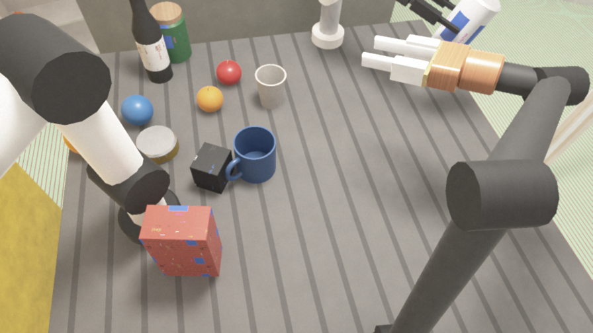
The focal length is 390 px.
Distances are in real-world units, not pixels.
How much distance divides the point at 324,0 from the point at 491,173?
0.778 meters

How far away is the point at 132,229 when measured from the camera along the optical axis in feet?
2.287

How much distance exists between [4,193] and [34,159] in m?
0.852

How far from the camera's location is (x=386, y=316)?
2.188ft

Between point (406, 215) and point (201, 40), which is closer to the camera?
point (406, 215)

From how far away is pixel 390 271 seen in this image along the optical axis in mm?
712

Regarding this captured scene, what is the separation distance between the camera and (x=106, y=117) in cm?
48.5

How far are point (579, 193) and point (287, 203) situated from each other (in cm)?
183.9

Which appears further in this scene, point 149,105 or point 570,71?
point 149,105

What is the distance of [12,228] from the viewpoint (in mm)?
1186

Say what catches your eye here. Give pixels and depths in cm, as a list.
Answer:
- cup [271, 92]: 86.2 cm
- box [182, 240]: 56.0 cm
- mug [253, 147]: 83.2 cm
- ball [137, 110]: 82.5 cm

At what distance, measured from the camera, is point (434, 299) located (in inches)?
15.83

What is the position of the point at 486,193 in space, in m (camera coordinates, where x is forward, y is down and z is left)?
(0.275, 0.019, -0.134)

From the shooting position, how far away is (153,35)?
84.5 centimetres

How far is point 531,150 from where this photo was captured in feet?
1.077

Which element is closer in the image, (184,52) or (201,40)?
(184,52)

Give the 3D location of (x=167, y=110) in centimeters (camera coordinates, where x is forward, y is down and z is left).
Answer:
(90.3, -12.9, 29.7)

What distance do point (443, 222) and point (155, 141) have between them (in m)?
0.607
